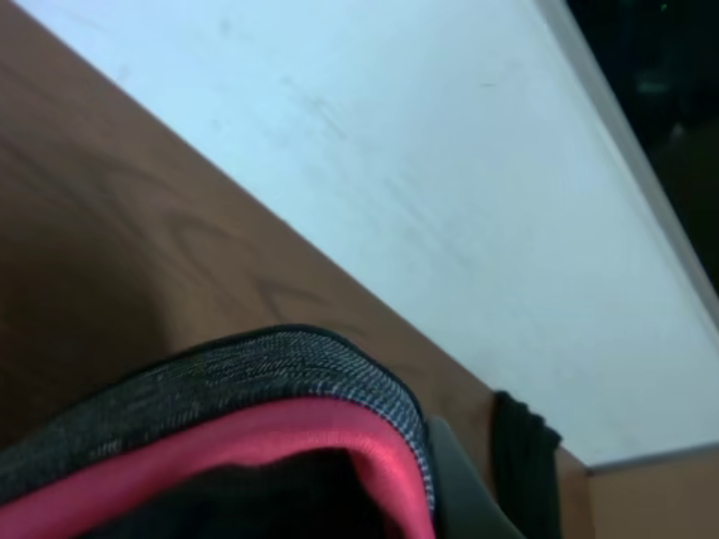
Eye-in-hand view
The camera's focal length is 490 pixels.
> Is the surface at (192, 322) at a shallower depth than the surface at (583, 294)?
yes
> In this picture, how far from the camera is the surface at (129, 90)? Answer in cm.
about 50.3 cm
> Of the two, the surface at (432, 382) and the surface at (244, 178), which one is farther back?
the surface at (432, 382)
